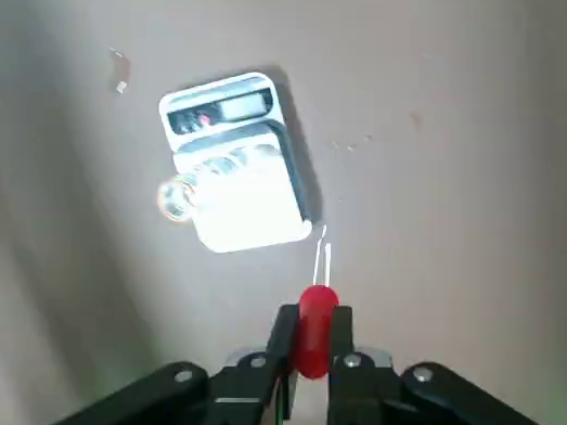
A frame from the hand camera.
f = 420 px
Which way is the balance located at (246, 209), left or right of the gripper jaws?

The balance located at (246, 209) is positioned to the gripper's left.

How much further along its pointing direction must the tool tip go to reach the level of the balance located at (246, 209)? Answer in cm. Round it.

Looking down the gripper's axis, the fingertips are behind the balance located at (246, 209) by 35 centimeters.

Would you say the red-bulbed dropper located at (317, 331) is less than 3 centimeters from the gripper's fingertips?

Yes.

